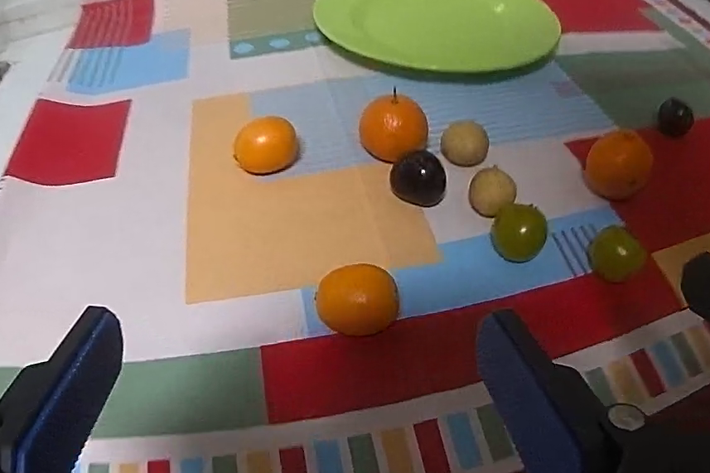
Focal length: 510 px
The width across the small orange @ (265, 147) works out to 3.8 cm.
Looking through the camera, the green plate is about 43.5 cm away.
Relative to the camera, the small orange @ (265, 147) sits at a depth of 28.5 cm.
